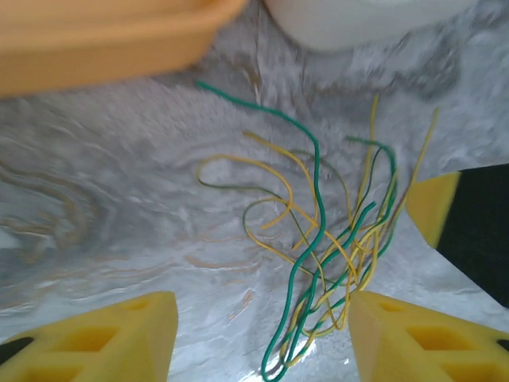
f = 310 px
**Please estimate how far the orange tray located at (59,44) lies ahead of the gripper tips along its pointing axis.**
0.076 m

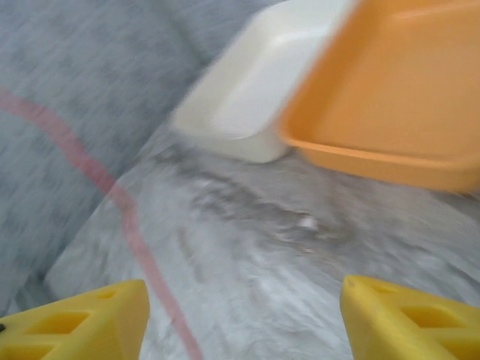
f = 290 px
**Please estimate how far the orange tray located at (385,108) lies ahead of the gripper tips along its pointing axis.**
0.332 m

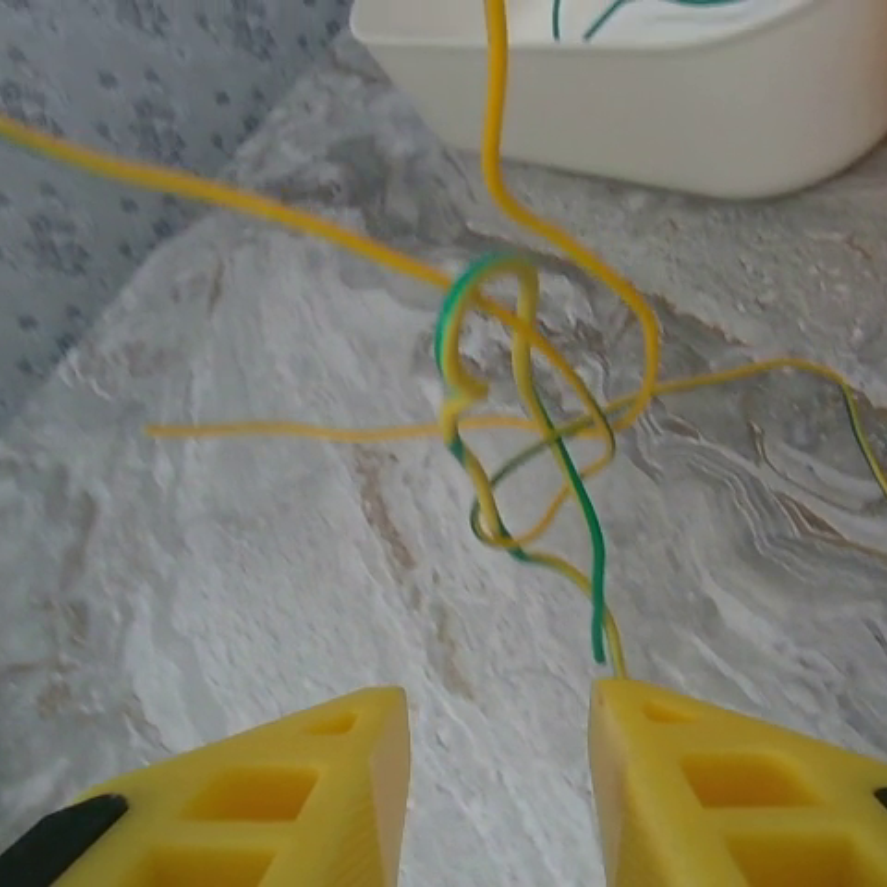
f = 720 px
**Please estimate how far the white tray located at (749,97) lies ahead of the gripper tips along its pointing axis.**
0.172 m

